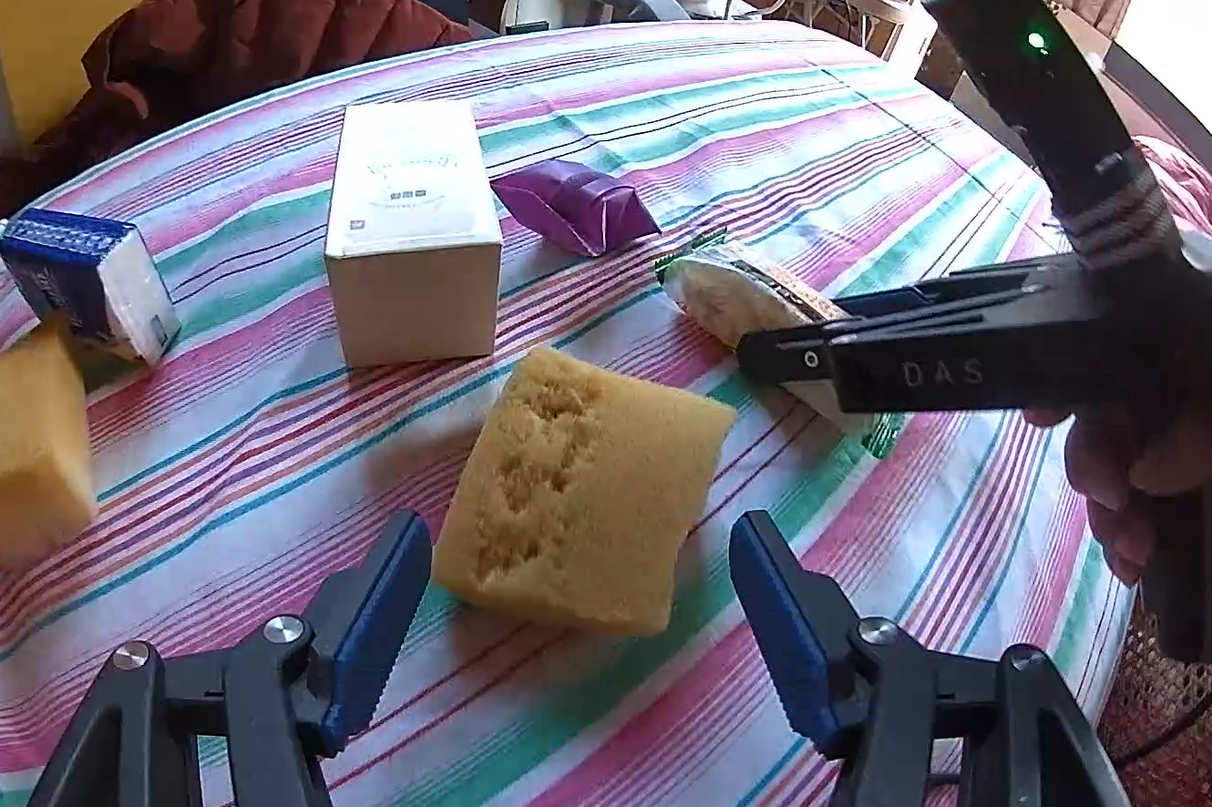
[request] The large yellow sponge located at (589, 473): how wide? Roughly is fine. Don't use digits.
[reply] Two inches.
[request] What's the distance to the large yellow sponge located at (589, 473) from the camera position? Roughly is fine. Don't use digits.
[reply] Five inches.
